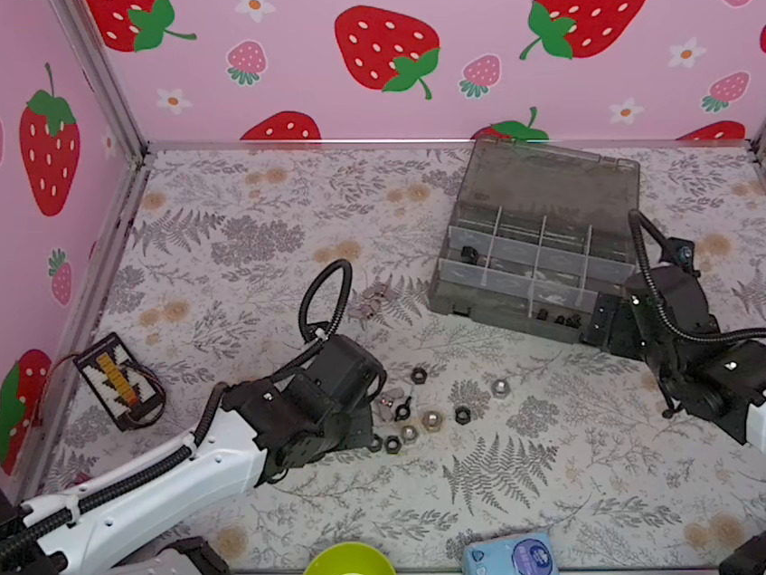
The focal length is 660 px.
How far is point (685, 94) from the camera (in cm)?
118.6
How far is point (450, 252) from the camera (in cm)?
107.2
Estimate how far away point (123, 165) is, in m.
1.258
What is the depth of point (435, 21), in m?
1.072
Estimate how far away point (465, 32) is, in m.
1.094
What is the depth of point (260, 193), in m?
1.165
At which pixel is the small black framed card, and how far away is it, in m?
(115, 377), 0.926 m
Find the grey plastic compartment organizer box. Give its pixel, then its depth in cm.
(546, 217), 114.9 cm
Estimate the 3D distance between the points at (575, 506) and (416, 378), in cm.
26.5
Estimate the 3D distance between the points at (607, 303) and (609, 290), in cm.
1.7
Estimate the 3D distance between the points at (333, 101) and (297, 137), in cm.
12.7
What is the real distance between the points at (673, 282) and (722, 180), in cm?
63.9
